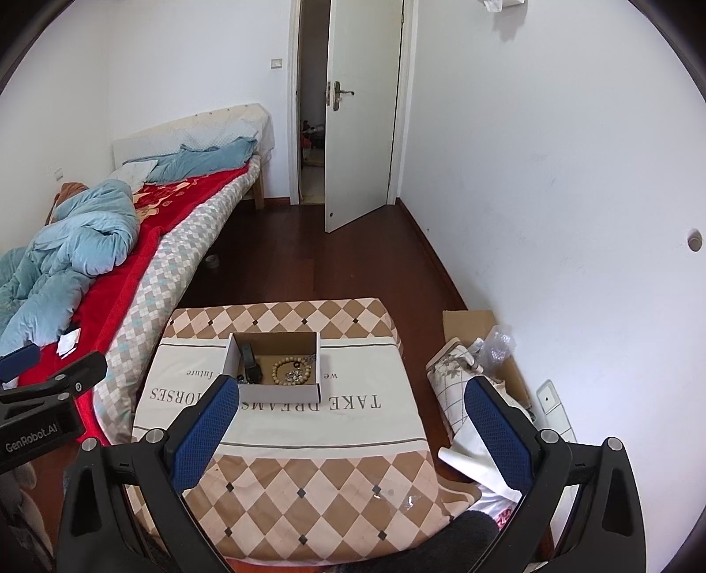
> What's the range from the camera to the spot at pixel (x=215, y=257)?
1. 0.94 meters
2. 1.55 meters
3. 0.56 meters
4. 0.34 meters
2.
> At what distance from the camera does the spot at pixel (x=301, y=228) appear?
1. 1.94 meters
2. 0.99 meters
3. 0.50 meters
1.
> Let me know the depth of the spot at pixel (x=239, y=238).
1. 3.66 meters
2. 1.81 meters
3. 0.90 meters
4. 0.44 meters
2.
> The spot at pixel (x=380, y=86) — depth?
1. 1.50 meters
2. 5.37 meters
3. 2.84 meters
1.
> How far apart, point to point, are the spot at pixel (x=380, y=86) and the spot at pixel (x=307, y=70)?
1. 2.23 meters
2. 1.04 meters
2.
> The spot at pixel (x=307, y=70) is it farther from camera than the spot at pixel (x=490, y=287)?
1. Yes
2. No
1.
